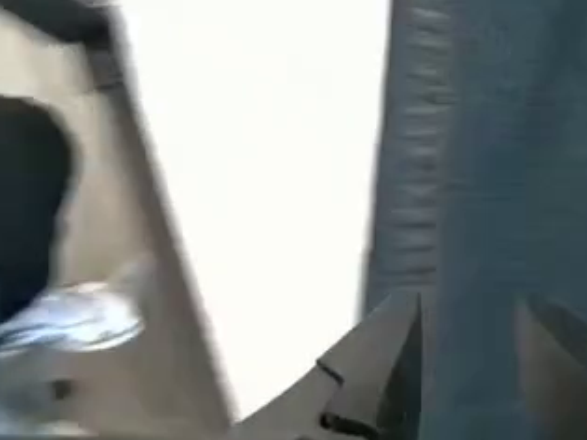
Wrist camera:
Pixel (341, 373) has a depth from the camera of 0.072 metres.
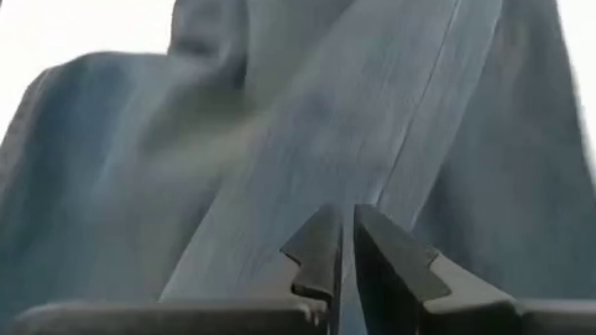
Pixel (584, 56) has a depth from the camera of 0.287 metres.
